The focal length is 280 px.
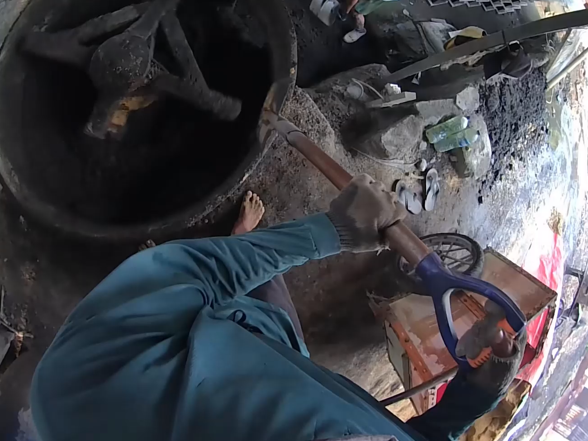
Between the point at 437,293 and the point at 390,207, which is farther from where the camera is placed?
the point at 390,207

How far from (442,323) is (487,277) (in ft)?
4.084

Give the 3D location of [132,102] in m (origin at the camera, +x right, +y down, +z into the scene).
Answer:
(-0.816, -0.601, 1.152)

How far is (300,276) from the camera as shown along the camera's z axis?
1.394 metres

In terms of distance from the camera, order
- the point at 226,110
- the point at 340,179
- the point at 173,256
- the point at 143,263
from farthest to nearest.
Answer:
1. the point at 226,110
2. the point at 340,179
3. the point at 173,256
4. the point at 143,263

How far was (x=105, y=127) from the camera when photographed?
0.963 meters

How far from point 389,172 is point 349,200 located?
1.116m

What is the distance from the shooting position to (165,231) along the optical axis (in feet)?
3.462

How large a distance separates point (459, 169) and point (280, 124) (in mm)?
1377

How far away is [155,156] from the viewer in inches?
59.67

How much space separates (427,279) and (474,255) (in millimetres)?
1162

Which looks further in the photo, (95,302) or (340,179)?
(340,179)

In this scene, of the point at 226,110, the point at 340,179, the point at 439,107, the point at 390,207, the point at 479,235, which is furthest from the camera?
the point at 479,235

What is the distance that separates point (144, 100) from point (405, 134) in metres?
1.359

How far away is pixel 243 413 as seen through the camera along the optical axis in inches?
6.00

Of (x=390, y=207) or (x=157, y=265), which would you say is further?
(x=390, y=207)

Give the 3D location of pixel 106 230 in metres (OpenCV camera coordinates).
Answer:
(-0.884, 0.050, 1.100)

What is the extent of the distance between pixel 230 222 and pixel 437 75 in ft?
5.589

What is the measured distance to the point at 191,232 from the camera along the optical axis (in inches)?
48.14

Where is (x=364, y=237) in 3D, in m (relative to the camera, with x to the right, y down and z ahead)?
(0.102, 0.025, 0.397)

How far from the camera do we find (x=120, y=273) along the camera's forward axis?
0.237 metres

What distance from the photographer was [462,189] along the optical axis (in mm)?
1764

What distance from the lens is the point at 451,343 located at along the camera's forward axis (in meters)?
0.310
